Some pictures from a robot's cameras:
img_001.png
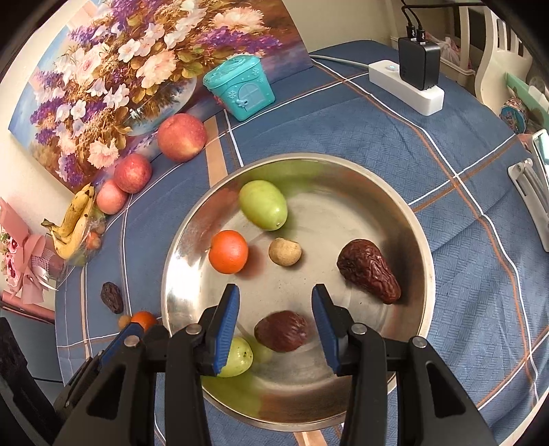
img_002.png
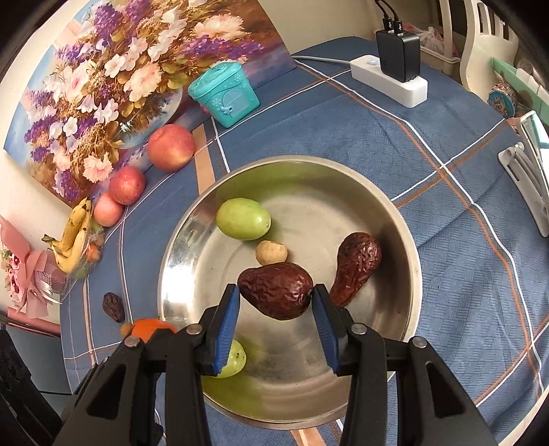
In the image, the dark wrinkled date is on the left.
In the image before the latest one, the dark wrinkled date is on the left.
